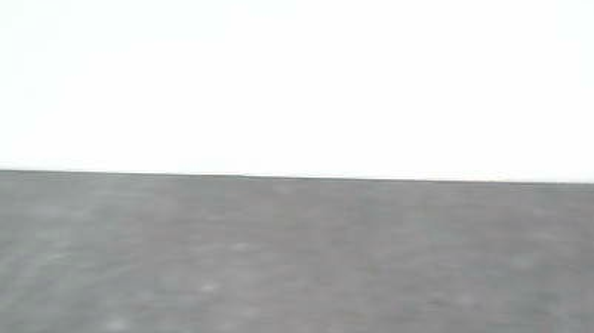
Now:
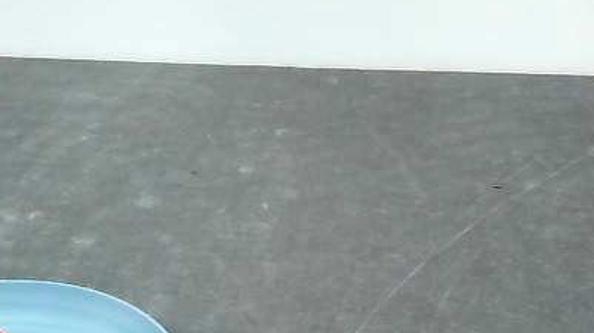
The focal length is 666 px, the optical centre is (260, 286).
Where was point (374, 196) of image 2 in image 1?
[326, 313]
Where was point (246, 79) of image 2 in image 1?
[206, 189]
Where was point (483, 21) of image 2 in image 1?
[419, 136]
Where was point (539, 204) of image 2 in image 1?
[473, 319]
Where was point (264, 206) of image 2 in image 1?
[227, 326]
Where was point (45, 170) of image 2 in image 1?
[19, 294]
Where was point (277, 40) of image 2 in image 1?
[234, 152]
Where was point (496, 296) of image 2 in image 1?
out of view
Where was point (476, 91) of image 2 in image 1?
[415, 200]
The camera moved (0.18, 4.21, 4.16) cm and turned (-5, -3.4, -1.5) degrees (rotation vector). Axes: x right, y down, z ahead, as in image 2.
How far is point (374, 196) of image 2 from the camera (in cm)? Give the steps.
In image 1: (326, 313)
Lens distortion: small
With the camera's turn undone = (326, 313) rotated by (5, 3.4, 1.5) degrees = (366, 257)
Parallax in y = 257 - 196 = 61 px
Pixels from centre = 257 - 286 = -29 px
Depth = (focal length · move down - pixels from centre · move ahead) / parallax = (666 · 4.21 - (-29) · 4.16) / 61 = (2803.86 - (-120.64)) / 61 = 2924.5 / 61 = 47.9 cm
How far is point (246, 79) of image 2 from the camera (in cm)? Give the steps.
In image 1: (206, 189)
Lens distortion: small
With the camera's turn undone = (206, 189) rotated by (5, 3.4, 1.5) degrees = (248, 128)
Parallax in y = 128 - 79 = 49 px
Pixels from centre = 128 - 286 = -158 px
Depth = (focal length · move down - pixels from centre · move ahead) / parallax = (666 · 4.21 - (-158) · 4.16) / 49 = (2803.86 - (-657.28)) / 49 = 3461.14 / 49 = 70.6 cm
